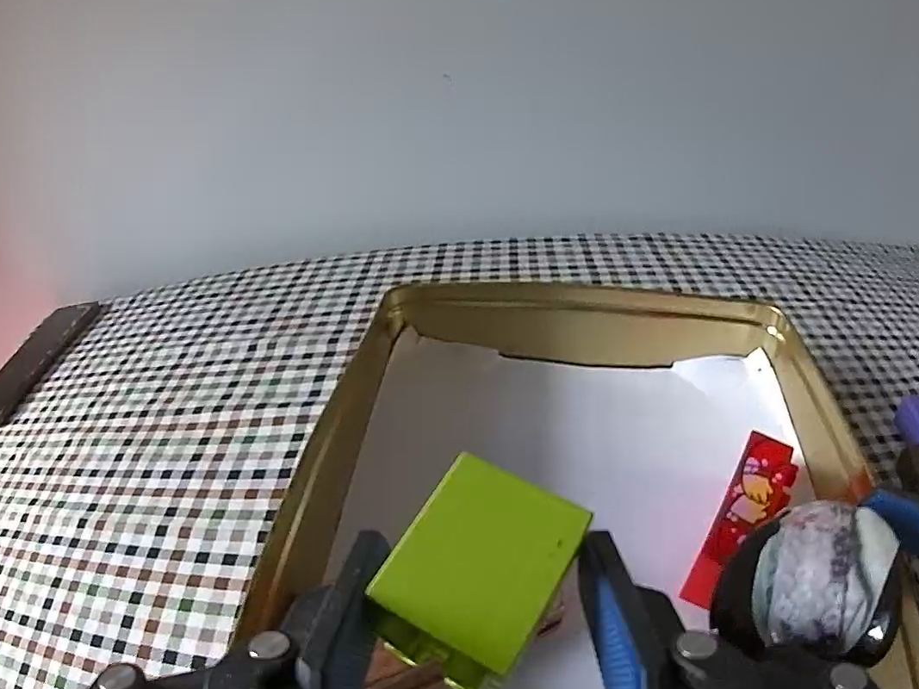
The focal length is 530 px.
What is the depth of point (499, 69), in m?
0.310
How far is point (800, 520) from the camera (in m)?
0.104
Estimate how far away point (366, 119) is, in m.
0.328
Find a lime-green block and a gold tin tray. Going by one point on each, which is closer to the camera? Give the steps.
Lime-green block: at (481, 565), depth ~ 9.4 cm
Gold tin tray: at (585, 295), depth ~ 22.9 cm
Depths: 9.4 < 22.9
Closer: lime-green block
